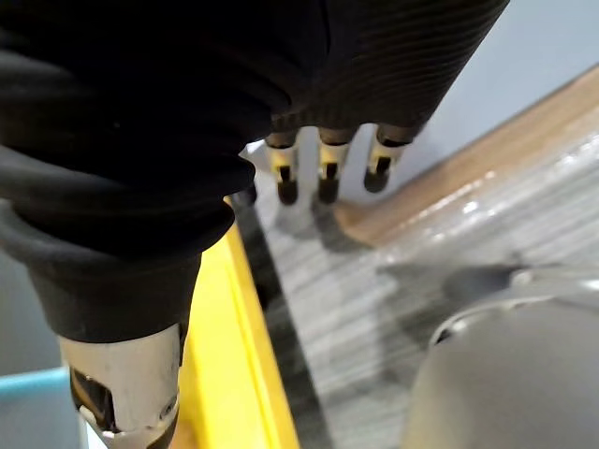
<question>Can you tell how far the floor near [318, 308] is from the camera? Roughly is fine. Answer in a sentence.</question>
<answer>That's 66 cm.</answer>
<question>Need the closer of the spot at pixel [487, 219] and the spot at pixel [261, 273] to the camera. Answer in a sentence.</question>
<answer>The spot at pixel [487, 219] is nearer the lens.</answer>
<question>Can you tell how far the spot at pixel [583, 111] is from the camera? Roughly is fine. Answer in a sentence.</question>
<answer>I'd say 40 cm.</answer>
